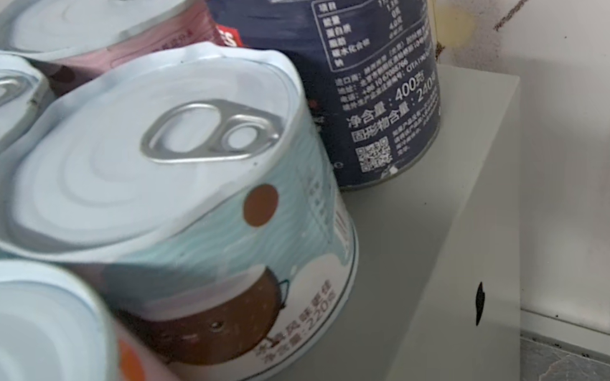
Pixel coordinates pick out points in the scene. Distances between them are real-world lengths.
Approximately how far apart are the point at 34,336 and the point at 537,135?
35.5cm

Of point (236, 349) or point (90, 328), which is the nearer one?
point (90, 328)

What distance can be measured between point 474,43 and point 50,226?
30.2cm

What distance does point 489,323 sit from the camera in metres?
0.25

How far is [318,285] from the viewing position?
149 millimetres

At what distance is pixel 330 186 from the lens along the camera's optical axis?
154 millimetres

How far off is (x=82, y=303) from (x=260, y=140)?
0.04 m

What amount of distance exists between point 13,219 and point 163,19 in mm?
80

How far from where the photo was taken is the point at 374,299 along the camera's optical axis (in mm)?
160

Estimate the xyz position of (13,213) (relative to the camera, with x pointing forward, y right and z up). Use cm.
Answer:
(13.9, -6.2, -0.4)

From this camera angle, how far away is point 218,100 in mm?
143

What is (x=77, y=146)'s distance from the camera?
150mm

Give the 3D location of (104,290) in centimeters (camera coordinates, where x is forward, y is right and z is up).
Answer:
(12.6, -3.9, -1.9)

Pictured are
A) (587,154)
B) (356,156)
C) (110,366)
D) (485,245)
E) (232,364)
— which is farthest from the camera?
(587,154)

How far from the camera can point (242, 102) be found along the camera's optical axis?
140 mm

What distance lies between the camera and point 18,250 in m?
0.12

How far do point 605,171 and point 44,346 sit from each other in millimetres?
376

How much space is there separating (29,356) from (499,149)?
165 millimetres

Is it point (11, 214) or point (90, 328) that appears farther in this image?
point (11, 214)

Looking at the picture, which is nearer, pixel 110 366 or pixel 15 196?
pixel 110 366

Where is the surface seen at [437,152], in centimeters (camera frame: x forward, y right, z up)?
(19.3, 5.4, 1.4)

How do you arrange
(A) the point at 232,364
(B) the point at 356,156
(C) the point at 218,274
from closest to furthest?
(C) the point at 218,274 → (A) the point at 232,364 → (B) the point at 356,156

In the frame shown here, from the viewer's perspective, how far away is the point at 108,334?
104mm
